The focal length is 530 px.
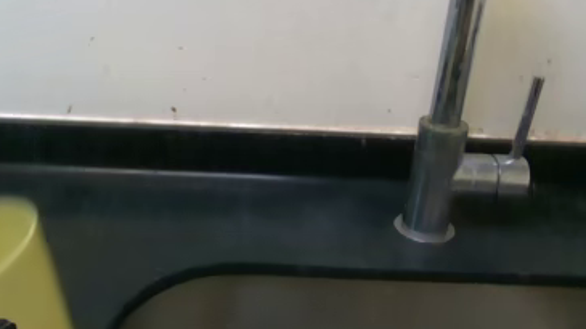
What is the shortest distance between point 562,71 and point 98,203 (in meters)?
0.428

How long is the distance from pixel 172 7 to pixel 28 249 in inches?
11.62

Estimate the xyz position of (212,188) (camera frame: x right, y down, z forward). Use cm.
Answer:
(-7.4, 2.2, 48.0)

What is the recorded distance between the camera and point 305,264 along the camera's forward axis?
0.387 meters

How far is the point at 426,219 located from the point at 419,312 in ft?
0.234

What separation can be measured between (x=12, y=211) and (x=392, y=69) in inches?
13.33

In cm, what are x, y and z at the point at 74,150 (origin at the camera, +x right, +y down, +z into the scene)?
(-20.8, -1.4, 49.3)

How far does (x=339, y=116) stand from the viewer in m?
0.494

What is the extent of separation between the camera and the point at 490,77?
48.4 cm

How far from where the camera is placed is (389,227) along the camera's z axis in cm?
43.4

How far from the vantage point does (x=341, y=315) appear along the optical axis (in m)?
0.400

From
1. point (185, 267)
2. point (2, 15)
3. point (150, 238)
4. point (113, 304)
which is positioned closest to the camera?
point (113, 304)

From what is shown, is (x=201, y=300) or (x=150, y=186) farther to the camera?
(x=150, y=186)

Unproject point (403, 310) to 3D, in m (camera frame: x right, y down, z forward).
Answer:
(0.084, 0.111, 0.398)

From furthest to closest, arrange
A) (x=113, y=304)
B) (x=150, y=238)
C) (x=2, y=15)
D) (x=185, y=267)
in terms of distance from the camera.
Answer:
(x=2, y=15)
(x=150, y=238)
(x=185, y=267)
(x=113, y=304)

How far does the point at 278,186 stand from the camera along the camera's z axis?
488 millimetres

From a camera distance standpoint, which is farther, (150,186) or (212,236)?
(150,186)

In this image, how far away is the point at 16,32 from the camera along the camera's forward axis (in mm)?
460

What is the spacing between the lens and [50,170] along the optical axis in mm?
496

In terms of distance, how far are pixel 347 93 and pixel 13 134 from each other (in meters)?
0.315

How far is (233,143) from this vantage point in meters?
0.489

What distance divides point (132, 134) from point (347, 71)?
8.11 inches

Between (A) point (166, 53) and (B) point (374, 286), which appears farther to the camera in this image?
(A) point (166, 53)
